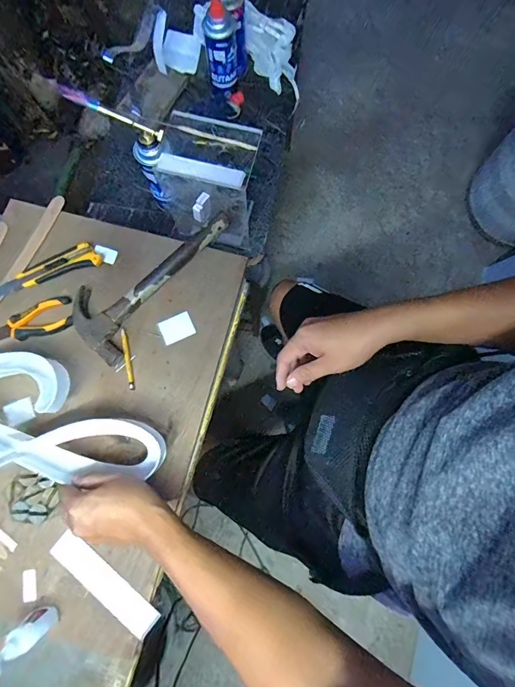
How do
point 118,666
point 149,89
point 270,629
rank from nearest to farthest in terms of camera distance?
point 270,629, point 118,666, point 149,89

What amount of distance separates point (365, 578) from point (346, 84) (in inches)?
57.28

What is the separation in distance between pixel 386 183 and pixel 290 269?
18.78 inches

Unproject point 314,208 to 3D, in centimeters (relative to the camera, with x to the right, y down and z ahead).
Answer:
(22.0, -51.8, 143.6)

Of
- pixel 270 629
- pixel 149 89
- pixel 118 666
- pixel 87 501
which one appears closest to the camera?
pixel 270 629

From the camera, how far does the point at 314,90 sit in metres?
1.394

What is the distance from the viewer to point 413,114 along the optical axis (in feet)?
4.427

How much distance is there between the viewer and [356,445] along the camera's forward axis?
46.1 centimetres

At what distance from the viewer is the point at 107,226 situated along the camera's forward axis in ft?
2.008

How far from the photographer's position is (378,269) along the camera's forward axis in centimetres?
149.4

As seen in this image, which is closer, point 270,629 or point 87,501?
point 270,629

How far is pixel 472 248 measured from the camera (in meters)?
1.437

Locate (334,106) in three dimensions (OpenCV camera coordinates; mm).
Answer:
(287, -887, 1406)

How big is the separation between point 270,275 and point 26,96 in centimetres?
102.2

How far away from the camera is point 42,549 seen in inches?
20.85

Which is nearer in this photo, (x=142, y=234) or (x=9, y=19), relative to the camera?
(x=142, y=234)

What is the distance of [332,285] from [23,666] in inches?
51.86

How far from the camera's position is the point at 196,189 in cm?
63.3

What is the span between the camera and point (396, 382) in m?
0.450

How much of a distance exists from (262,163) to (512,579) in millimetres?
827

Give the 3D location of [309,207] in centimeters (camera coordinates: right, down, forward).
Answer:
(19.8, -51.9, 142.8)

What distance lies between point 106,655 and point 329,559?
342 millimetres

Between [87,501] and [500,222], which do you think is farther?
[500,222]
